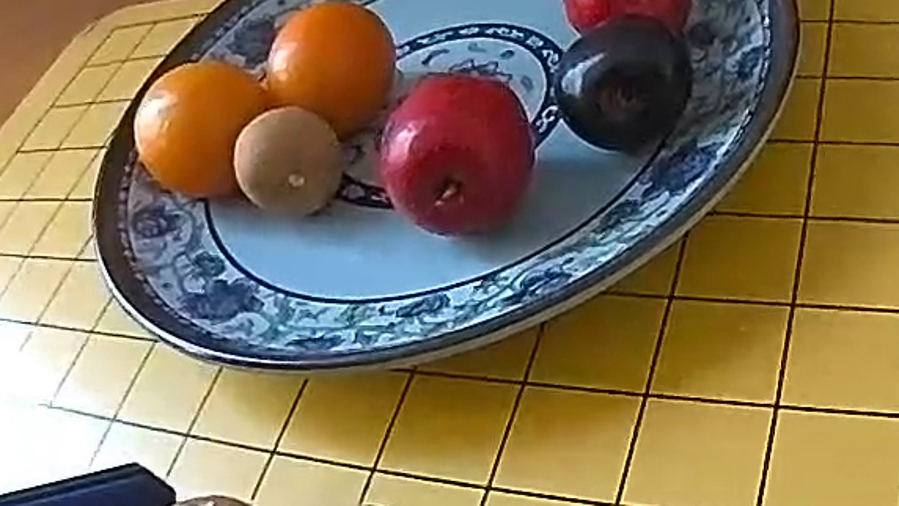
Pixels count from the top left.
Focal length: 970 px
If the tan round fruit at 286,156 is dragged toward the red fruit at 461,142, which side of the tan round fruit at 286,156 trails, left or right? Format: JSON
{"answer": "left"}
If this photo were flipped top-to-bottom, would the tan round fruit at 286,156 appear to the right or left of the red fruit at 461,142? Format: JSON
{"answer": "left"}
